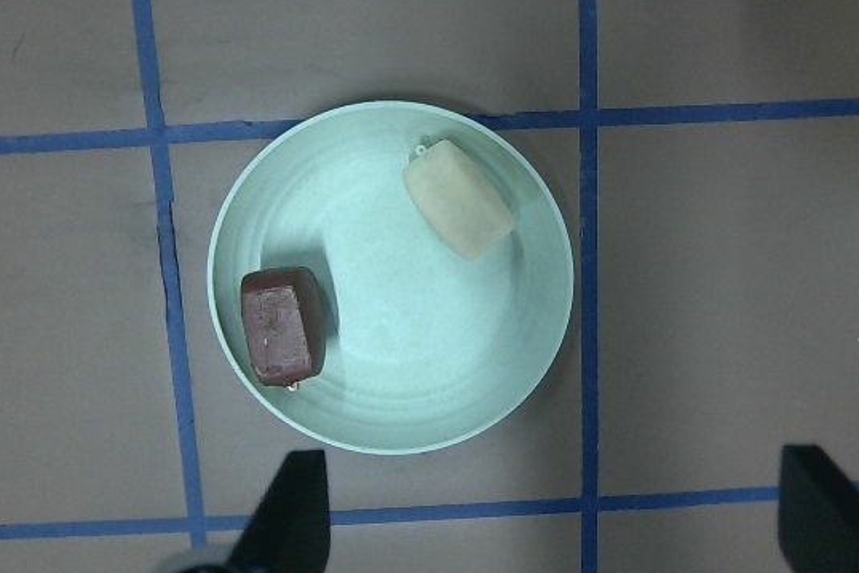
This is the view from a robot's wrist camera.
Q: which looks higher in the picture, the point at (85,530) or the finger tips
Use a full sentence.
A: The finger tips are higher in the picture.
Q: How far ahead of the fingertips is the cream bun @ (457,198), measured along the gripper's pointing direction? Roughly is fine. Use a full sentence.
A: In the pointing direction, the distance still to close between the jaws and the cream bun @ (457,198) is 24 centimeters.
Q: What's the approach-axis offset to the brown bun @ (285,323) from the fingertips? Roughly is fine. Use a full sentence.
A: The brown bun @ (285,323) lies ahead of the gripper tips, along the gripper axis, by 22 centimeters.
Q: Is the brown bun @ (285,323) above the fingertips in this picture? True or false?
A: True.
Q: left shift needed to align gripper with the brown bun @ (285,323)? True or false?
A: true
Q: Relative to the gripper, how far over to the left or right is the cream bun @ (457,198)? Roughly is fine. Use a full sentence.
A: The lateral offset of the cream bun @ (457,198) from the gripper fingertips is 3 centimeters left.
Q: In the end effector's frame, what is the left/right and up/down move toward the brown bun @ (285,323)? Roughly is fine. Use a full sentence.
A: To line the gripper up with the brown bun @ (285,323) in its own frame, it should move 12 centimeters left and 3 centimeters down.
